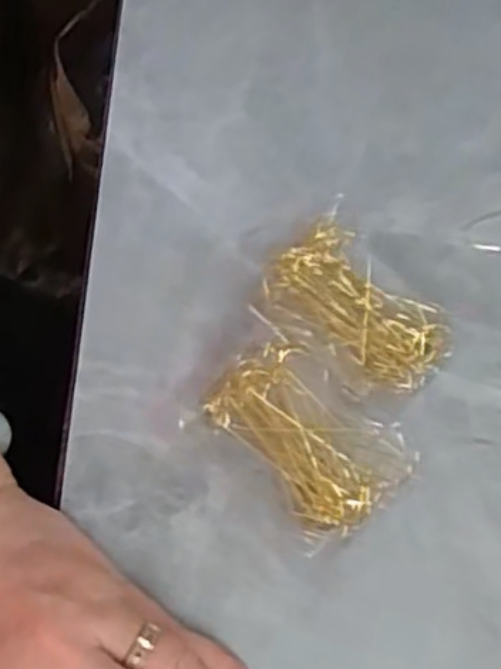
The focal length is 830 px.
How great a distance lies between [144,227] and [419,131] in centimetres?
12.3

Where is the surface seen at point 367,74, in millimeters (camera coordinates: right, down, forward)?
(49, -110, 361)

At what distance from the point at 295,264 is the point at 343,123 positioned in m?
0.071

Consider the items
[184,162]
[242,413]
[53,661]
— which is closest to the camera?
[53,661]

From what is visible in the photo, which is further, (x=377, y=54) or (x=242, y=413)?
(x=377, y=54)

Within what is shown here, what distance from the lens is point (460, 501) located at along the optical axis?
325mm

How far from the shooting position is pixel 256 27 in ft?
1.188

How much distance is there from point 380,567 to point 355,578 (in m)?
0.011

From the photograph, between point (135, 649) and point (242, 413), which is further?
point (242, 413)

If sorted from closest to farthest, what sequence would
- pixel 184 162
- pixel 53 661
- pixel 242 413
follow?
1. pixel 53 661
2. pixel 242 413
3. pixel 184 162

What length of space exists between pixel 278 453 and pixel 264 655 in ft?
0.241

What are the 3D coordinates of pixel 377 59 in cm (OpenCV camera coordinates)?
(5.4, -11.8, 36.4)

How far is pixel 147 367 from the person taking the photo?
12.65 inches

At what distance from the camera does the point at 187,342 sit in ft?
1.066

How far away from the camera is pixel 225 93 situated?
0.352m

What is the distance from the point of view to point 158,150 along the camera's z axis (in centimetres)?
34.3

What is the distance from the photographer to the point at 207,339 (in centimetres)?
32.5

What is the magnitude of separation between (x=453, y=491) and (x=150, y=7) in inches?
9.34

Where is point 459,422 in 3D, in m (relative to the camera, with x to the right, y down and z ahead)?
(0.080, 0.034, 0.330)

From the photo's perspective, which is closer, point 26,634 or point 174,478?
point 26,634

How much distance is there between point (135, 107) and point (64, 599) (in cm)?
19.9

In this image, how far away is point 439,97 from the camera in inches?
14.25

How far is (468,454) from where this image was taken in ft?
1.077
